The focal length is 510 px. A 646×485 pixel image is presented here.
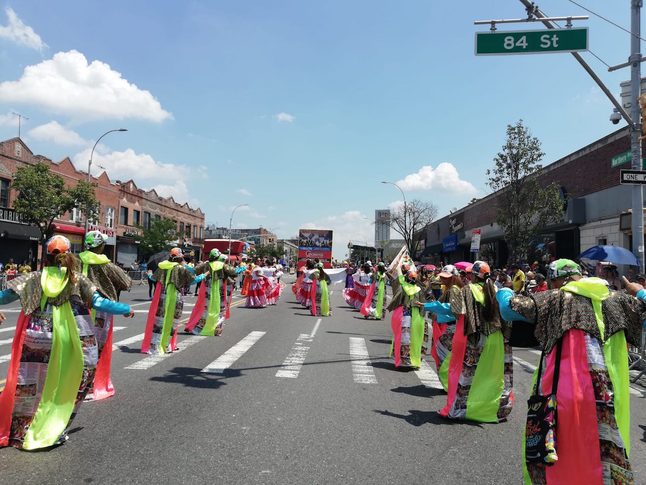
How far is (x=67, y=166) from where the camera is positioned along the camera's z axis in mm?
37719

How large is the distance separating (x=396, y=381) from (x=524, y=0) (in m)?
6.86

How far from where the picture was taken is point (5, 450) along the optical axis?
4148 millimetres

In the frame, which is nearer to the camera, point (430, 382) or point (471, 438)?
point (471, 438)

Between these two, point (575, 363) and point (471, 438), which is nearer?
point (575, 363)

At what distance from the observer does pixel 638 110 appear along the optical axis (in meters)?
10.7

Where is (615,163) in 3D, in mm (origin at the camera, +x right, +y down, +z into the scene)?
(6125, -1663, 10758)

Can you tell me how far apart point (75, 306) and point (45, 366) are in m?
0.55

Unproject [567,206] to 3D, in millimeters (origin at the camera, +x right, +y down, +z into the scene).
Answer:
(10364, -1507, 21719)

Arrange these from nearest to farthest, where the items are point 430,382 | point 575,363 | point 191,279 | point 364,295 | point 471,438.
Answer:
point 575,363
point 471,438
point 430,382
point 191,279
point 364,295

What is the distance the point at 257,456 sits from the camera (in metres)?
4.21

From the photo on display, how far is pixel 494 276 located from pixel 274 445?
42.2 feet

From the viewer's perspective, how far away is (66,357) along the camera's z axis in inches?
174

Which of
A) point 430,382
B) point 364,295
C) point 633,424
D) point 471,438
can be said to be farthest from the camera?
point 364,295

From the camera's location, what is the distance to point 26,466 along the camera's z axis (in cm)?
386

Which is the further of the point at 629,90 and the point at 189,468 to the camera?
the point at 629,90

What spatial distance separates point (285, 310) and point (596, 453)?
15.8 m

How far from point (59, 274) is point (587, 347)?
4.17m

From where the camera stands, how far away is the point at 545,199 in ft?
67.0

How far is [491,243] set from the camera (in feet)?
112

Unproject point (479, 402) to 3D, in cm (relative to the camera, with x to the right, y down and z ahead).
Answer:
(165, 168, 539)

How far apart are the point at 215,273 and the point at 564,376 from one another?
8.55 metres

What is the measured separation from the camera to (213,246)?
156 ft
